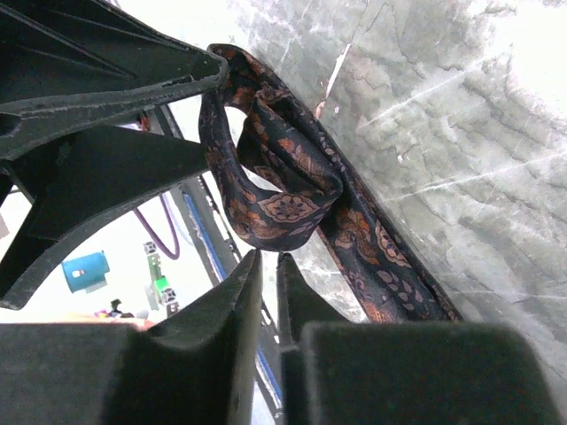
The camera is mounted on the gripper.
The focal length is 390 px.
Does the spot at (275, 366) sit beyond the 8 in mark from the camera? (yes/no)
yes
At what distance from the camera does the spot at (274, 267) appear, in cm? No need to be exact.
I'd say 27 cm.
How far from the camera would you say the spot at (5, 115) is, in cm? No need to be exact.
That's 11 cm.
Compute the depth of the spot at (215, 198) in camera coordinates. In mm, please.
Estimated at 344 mm.
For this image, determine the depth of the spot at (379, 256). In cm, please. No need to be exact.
14 cm from the camera.
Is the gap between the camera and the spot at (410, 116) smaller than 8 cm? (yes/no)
no
